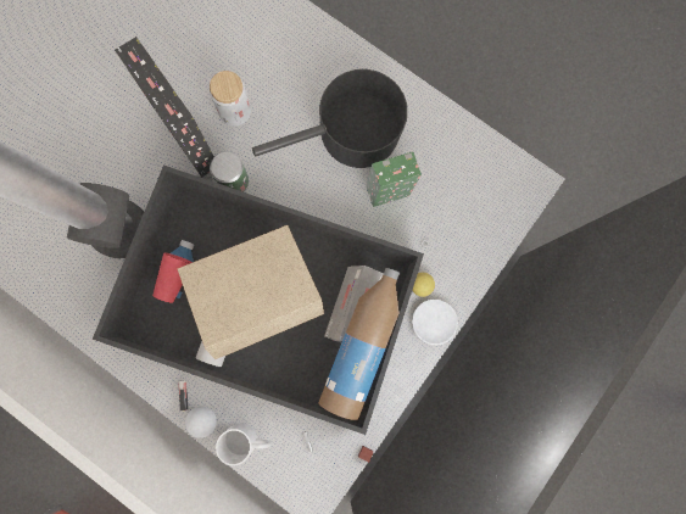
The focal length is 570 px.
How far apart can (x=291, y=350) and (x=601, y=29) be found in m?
1.801

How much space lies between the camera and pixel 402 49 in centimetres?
215.7

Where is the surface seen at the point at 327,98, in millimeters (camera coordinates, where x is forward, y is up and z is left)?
(1328, 372, 37)

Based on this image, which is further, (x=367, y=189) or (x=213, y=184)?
(x=367, y=189)

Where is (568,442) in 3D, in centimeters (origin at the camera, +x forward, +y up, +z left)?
(83.6, -27.4, -33.2)

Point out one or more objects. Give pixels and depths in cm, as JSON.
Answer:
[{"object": "bowl", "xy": [435, 322], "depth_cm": 131.7}, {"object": "cup", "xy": [169, 278], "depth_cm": 119.5}, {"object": "jar", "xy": [229, 98], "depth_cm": 124.7}, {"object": "can", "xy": [229, 171], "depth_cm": 124.8}]

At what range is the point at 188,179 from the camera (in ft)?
4.082

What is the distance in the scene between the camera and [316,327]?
1304mm

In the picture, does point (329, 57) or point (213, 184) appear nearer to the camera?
point (213, 184)

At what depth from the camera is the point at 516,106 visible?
213.6 cm

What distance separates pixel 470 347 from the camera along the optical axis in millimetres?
1787

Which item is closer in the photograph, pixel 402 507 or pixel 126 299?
pixel 126 299

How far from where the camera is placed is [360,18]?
7.123 ft

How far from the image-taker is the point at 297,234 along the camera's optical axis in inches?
52.74

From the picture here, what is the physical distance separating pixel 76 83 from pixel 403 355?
103.1 cm

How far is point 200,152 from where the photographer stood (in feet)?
4.044

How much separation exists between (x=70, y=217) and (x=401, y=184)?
67.0 cm

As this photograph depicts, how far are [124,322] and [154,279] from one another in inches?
4.59
